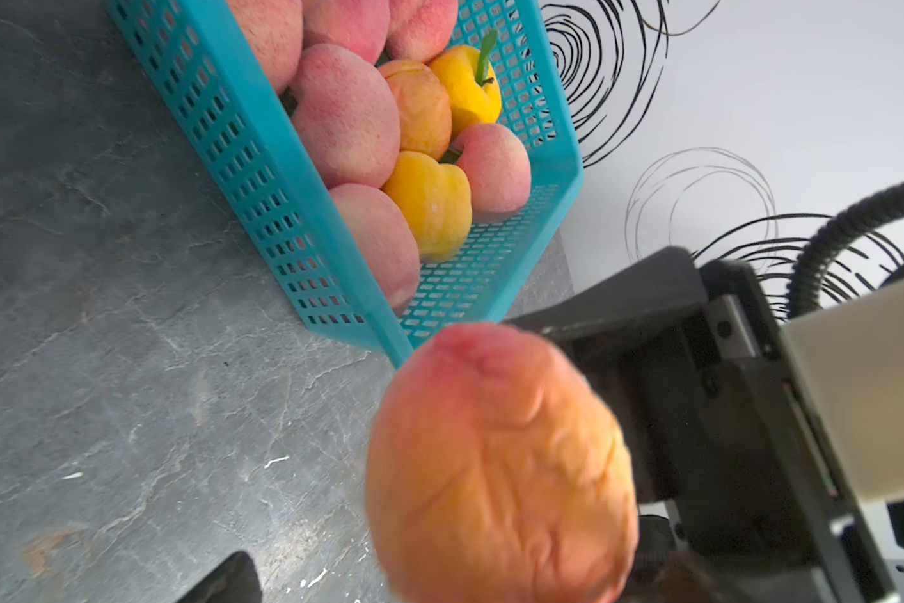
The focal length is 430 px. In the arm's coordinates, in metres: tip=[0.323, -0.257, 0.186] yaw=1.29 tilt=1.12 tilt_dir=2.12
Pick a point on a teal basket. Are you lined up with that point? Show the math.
Teal basket: pixel (226, 140)
Where the gripper would land, going straight down: (459, 568)
Offset right in the picture ≈ -0.007 m
Offset up in the picture ≈ 0.156 m
Picture right, in the arm's axes = (cos(yaw), sin(yaw)) = (cos(1.29), sin(1.29)) = (0.277, 0.961)
Picture up, in the arm's axes = (-sin(yaw), cos(yaw)) = (-0.961, 0.277)
Move = offset right · picture right + offset up · picture up = -0.007 · (0.277, 0.961) + 0.156 · (-0.961, 0.277) = (-0.152, 0.036) m
New position = tip + move = (0.323, -0.257) + (-0.152, 0.036) = (0.171, -0.221) m
Distance to move = √((-0.152)² + 0.036²) = 0.156 m
Lined up (within 0.02 m)? 0.156 ≥ 0.02, so no
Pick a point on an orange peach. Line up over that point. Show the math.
Orange peach: pixel (499, 479)
Where the gripper would land, going straight down: (459, 568)
Offset right in the picture ≈ -0.006 m (as if seen from straight overhead; perspective puts the point's pixel right of the landing spot)
Offset up in the picture ≈ 0.018 m
Picture right, in the arm's axes = (cos(yaw), sin(yaw)) = (cos(1.29), sin(1.29)) = (0.277, 0.961)
Picture up, in the arm's axes = (-sin(yaw), cos(yaw)) = (-0.961, 0.277)
Move = offset right · picture right + offset up · picture up = -0.006 · (0.277, 0.961) + 0.018 · (-0.961, 0.277) = (-0.019, -0.001) m
New position = tip + move = (0.323, -0.257) + (-0.019, -0.001) = (0.304, -0.258) m
Distance to move = √((-0.019)² + (-0.001)²) = 0.019 m
Lined up to begin with (within 0.02 m)? 0.019 < 0.02, so yes
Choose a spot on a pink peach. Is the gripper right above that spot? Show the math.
Pink peach: pixel (345, 116)
Where the gripper would land, going straight down: (459, 568)
Offset right in the picture ≈ 0.040 m (as if seen from straight overhead; perspective puts the point's pixel left of the landing spot)
Offset up in the picture ≈ 0.185 m
Picture right, in the arm's axes = (cos(yaw), sin(yaw)) = (cos(1.29), sin(1.29)) = (0.277, 0.961)
Picture up, in the arm's axes = (-sin(yaw), cos(yaw)) = (-0.961, 0.277)
Move = offset right · picture right + offset up · picture up = 0.040 · (0.277, 0.961) + 0.185 · (-0.961, 0.277) = (-0.167, 0.090) m
New position = tip + move = (0.323, -0.257) + (-0.167, 0.090) = (0.156, -0.167) m
Distance to move = √((-0.167)² + 0.090²) = 0.190 m
Lined up (within 0.02 m)? 0.190 ≥ 0.02, so no
